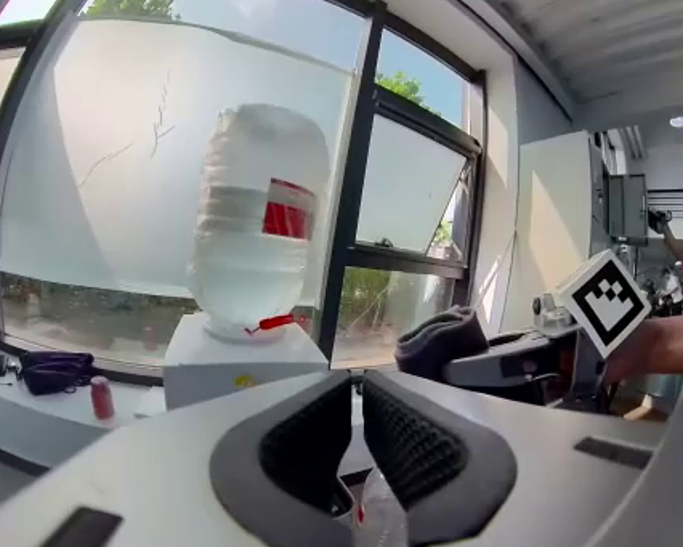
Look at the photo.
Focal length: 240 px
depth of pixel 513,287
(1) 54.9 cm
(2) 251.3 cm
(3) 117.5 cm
3
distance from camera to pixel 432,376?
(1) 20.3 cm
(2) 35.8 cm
1
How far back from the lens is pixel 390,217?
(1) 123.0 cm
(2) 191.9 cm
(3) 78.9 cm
1
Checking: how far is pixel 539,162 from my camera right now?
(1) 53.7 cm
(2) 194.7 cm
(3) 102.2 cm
3
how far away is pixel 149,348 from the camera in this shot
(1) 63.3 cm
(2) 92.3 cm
2
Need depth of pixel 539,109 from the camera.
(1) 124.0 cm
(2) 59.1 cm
1
